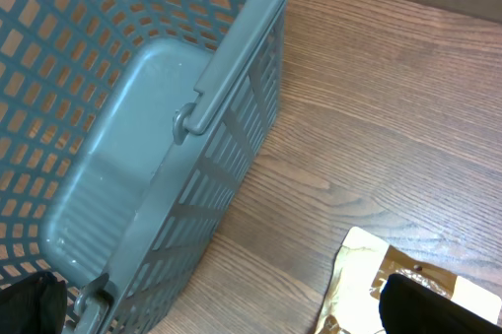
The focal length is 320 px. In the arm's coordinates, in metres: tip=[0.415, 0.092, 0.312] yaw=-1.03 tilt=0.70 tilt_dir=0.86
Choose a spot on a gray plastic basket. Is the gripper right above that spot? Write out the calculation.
Gray plastic basket: at (87, 114)
Where the gripper would land: (279, 255)
Gap right in the picture ≈ -0.252 m
Gap up in the picture ≈ 0.188 m
Picture right, in the arm's axes = (cos(yaw), sin(yaw)) = (cos(-1.03), sin(-1.03)) = (0.515, -0.857)
Picture up, in the arm's axes = (-sin(yaw), cos(yaw)) = (0.857, 0.515)
Move = gap right × picture right + gap up × picture up = -0.252 × (0.515, -0.857) + 0.188 × (0.857, 0.515) = (0.031, 0.313) m
New position = tip + move = (0.415, 0.092) + (0.031, 0.313) = (0.446, 0.405) m
Distance to move = √(0.031² + 0.313²) = 0.315 m
Lined up (within 0.02 m)? 0.315 ≥ 0.02, so no
